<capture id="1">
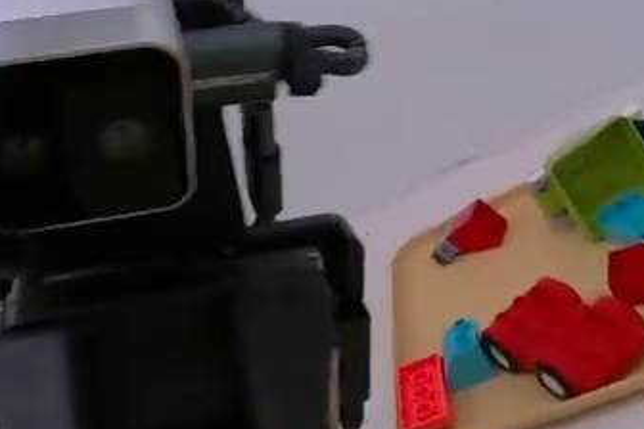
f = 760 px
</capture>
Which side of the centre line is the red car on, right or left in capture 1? Right.
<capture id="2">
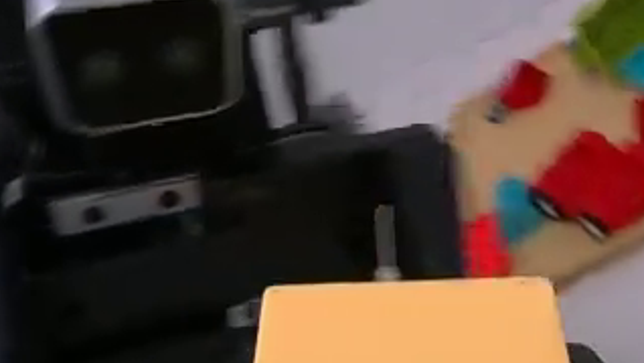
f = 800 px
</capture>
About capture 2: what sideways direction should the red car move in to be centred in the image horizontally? Left.
